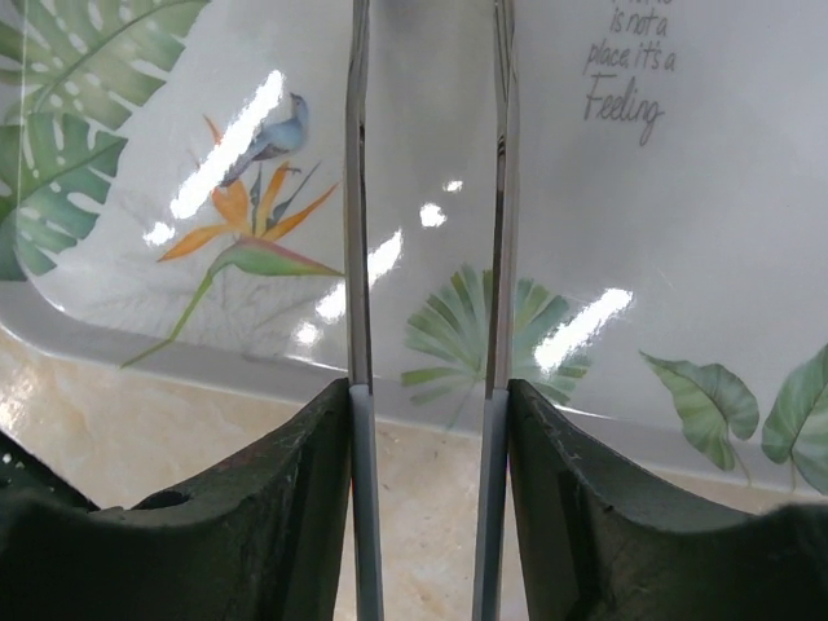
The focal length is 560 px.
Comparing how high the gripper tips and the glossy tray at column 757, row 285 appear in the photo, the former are lower.
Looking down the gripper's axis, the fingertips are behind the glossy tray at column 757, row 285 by 2.5 in.
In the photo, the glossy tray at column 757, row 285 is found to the right of the gripper.
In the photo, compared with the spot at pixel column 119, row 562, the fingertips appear higher.
